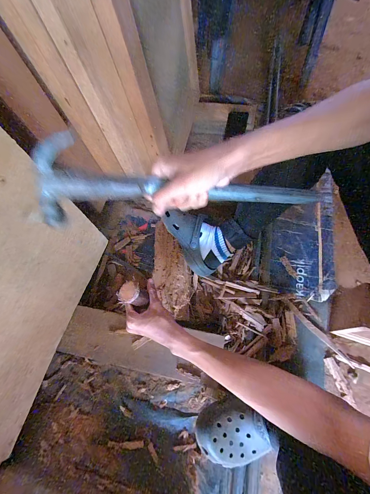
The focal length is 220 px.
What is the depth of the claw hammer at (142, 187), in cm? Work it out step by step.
Edges: (43, 219), (320, 194)
Physical size across the view ≈ 36.8 cm
Apparent size = sqrt((320 - 43)^2 + (219 - 194)^2) = 278 px
Distance from the camera = focal length * physical size / apparent size = 220 * 36.8 / 278 = 29.1 cm
